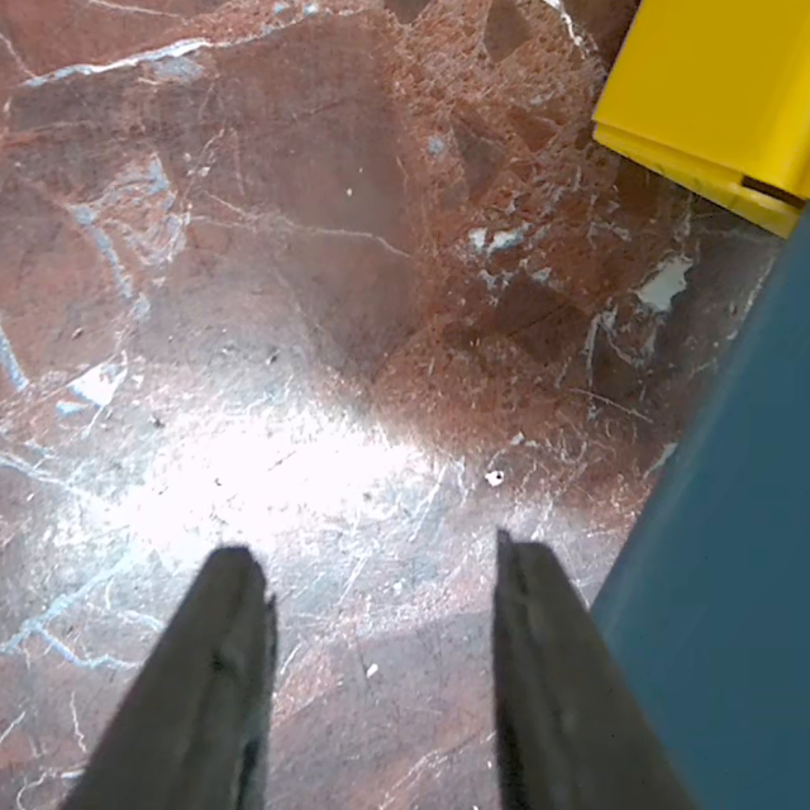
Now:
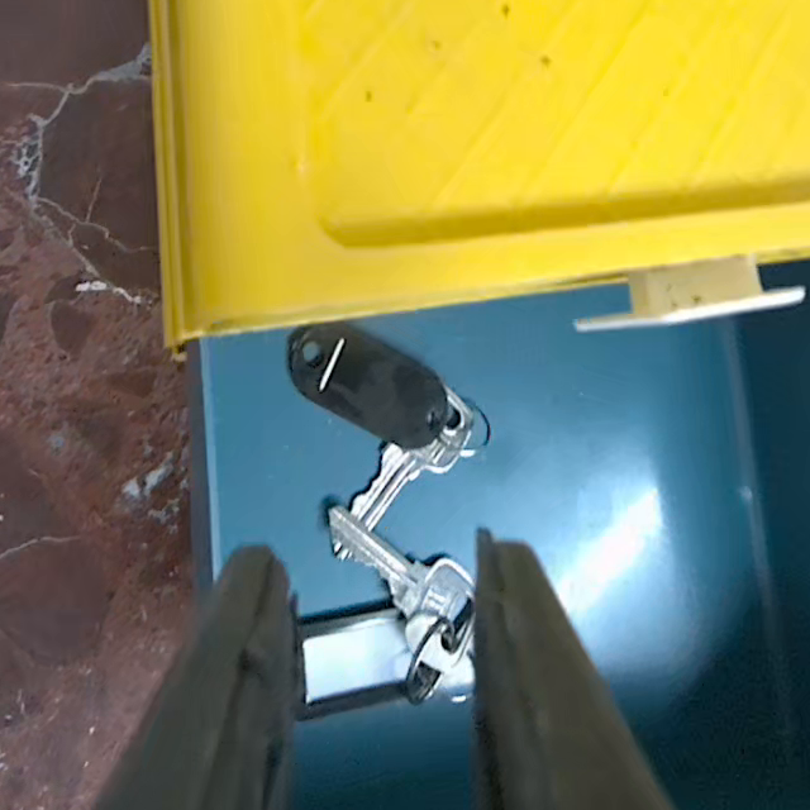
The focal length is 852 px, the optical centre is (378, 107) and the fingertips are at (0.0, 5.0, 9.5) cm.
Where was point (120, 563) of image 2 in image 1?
[433, 306]
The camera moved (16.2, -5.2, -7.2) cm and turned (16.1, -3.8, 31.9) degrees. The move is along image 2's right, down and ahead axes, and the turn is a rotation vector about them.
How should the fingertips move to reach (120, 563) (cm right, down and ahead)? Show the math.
Same point in image 1: (433, 306)
Lens distortion: small
Corrected for the turn = (433, 306) rotated by (-16.1, 3.8, -31.9) degrees = (675, 488)
Parallax in x = 675 - 120 = 555 px
Pixels from centre = 675 - 378 = 297 px
Depth = (focal length · move right - pixels from centre · move ahead) / parallax = (852 · 16.2 - 297 · (-7.2)) / 555 = (13802.4 - (-2138.4)) / 555 = 15940.8 / 555 = 28.7 cm
Right of the camera ≈ -8.7 cm
Down from the camera ≈ 14.3 cm
From the fingertips = (right, down, depth) - fingertips = (-8.7, 14.3, 28.7) - (0.0, 5.0, 9.5) = (-8.7, 9.3, 19.2) cm
Would the fingertips close on that exact spot? no
